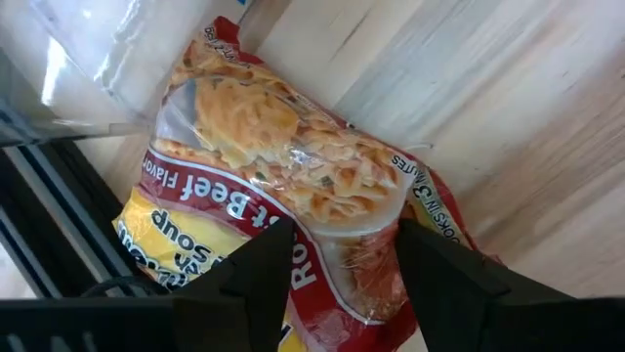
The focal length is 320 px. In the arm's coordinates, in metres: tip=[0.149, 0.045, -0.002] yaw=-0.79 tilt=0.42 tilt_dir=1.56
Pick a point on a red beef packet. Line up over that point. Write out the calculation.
Red beef packet: at (292, 186)
Going straight down, the gripper lands at: (344, 233)
Gap right in the image: about -0.012 m
Gap up in the image: about 0.018 m
Image right, in the arm's axes = (cos(yaw), sin(yaw)) = (cos(-0.79), sin(-0.79)) = (0.704, -0.710)
Image up, in the arm's axes = (-sin(yaw), cos(yaw)) = (0.710, 0.704)
Move = gap right * image right + gap up * image up = -0.012 * (0.704, -0.710) + 0.018 * (0.710, 0.704) = (0.004, 0.021) m
Target = tip + move = (0.149, 0.045) + (0.004, 0.021) = (0.153, 0.066) m
Length of the move = sqrt(0.004^2 + 0.021^2) = 0.021 m
Lined up to begin with (within 0.02 m)? 0.021 >= 0.02, so no
